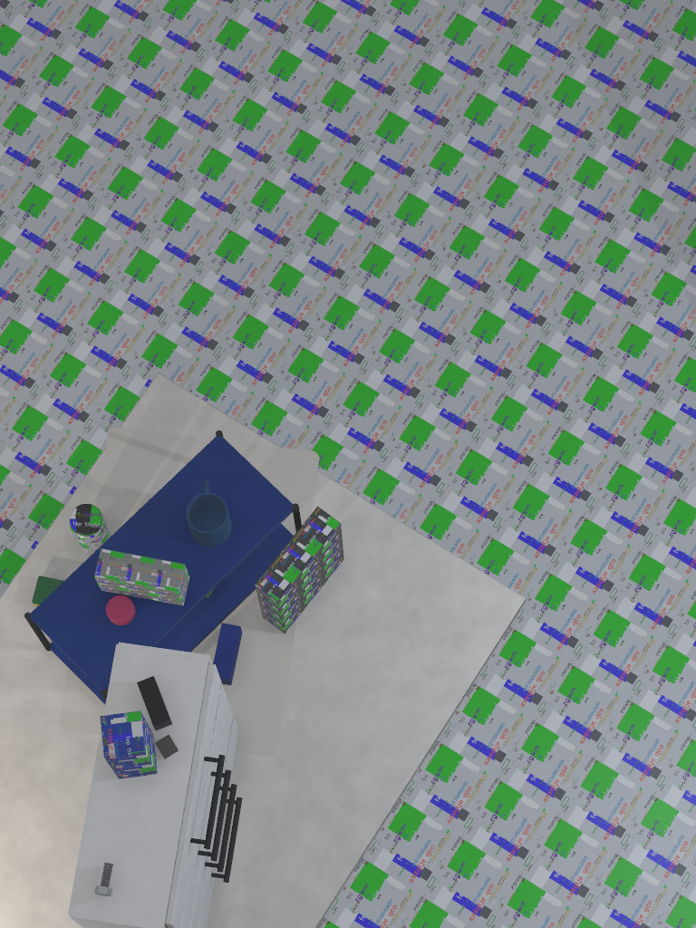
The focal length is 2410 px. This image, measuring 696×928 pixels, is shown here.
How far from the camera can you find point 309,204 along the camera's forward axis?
5.948 metres

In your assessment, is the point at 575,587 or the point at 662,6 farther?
the point at 662,6

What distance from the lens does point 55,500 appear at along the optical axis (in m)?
5.741

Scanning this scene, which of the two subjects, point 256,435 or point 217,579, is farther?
point 256,435

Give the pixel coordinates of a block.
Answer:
(154,703)

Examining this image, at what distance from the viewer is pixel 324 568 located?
15.575 ft

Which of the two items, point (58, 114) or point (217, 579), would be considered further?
point (58, 114)

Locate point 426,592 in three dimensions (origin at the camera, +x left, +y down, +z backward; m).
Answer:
(-0.158, 0.258, -4.839)

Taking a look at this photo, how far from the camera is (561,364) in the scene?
5814mm

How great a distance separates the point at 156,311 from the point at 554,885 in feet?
5.508

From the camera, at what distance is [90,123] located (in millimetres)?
6024

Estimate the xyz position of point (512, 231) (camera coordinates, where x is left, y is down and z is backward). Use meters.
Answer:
(-0.404, -0.571, -5.916)

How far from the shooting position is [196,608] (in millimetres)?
4823

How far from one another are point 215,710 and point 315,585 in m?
0.578

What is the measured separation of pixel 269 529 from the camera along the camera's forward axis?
4589 millimetres

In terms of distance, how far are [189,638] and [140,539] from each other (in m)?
0.308

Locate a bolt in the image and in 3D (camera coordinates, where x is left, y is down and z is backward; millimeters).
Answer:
[105, 881], at (406, 699, -4030)

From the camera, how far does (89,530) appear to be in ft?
15.596

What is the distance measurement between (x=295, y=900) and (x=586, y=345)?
175.7 cm
